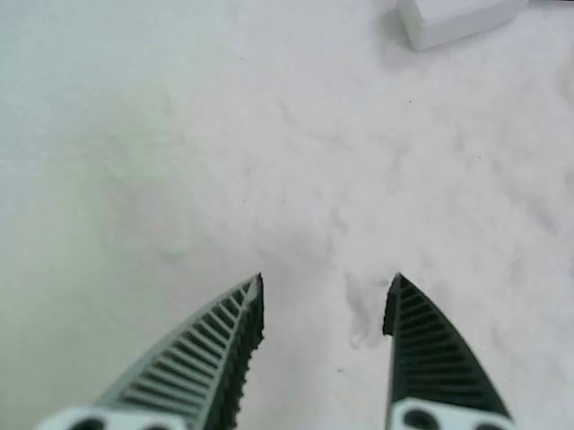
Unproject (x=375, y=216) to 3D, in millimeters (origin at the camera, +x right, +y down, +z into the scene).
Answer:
(38, 0, 175)

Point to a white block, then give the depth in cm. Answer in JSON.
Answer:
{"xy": [454, 17], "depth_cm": 16.5}

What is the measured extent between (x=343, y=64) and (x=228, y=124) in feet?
0.200

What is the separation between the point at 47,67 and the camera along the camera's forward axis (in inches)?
8.78

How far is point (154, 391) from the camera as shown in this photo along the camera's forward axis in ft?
0.270

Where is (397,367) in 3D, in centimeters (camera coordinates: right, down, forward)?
(2.5, 3.5, 9.2)

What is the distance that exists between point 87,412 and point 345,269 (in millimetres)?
117

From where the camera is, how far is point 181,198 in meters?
0.194

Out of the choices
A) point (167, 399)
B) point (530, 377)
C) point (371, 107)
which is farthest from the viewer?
point (371, 107)

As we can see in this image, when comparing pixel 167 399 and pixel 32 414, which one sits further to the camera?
pixel 32 414

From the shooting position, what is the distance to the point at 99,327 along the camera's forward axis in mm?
189

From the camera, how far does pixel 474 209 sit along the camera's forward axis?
0.168m

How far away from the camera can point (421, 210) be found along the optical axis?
17.2 centimetres

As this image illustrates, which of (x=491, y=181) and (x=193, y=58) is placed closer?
(x=491, y=181)

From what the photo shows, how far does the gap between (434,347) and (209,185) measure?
12.8 cm

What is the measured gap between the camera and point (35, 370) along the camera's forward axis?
0.191 m

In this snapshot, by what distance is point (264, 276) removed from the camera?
179 mm

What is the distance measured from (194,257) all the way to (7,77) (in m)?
0.155
